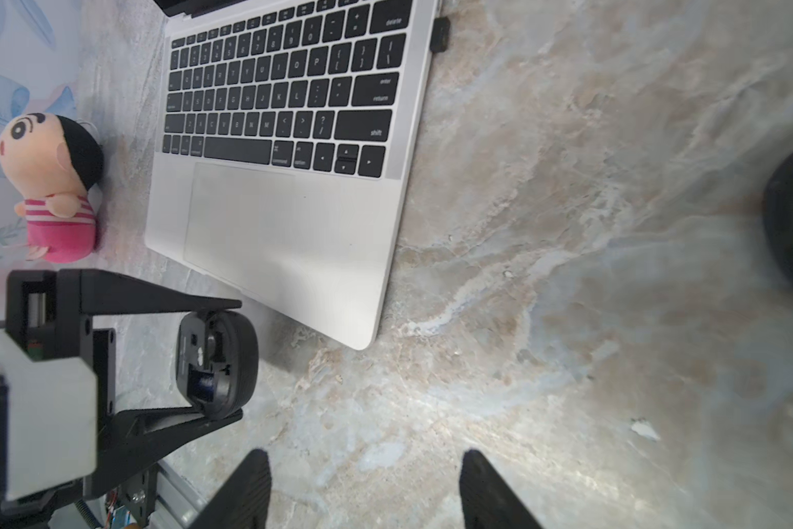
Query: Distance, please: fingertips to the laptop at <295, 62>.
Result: 0.25 metres
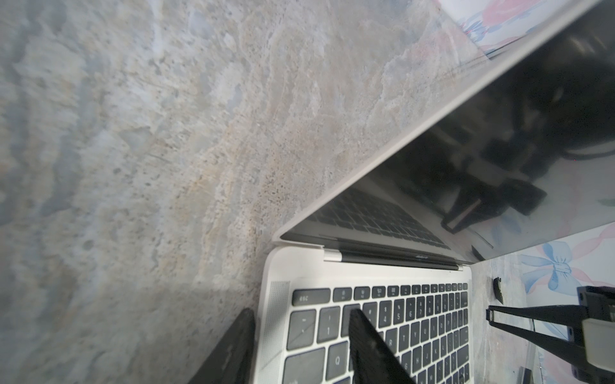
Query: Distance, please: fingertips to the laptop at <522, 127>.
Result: 0.10 metres
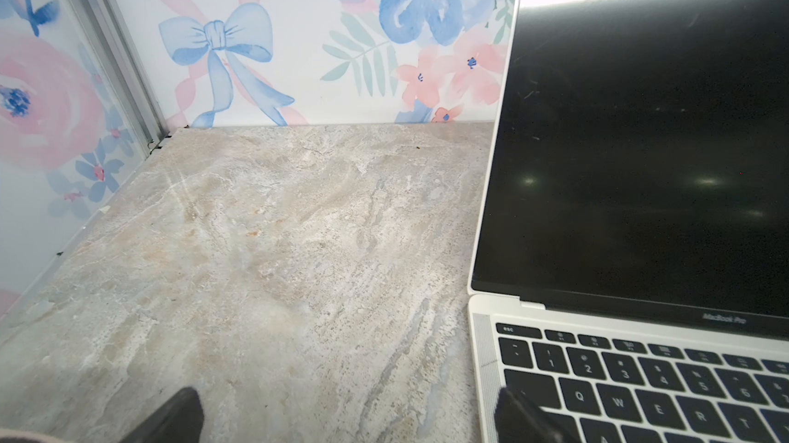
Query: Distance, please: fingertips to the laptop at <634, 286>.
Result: 0.20 metres
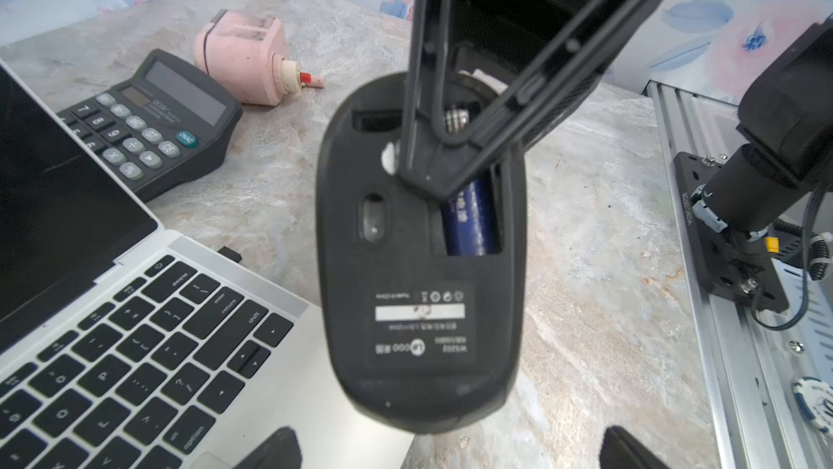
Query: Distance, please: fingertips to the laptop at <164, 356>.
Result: 0.18 metres
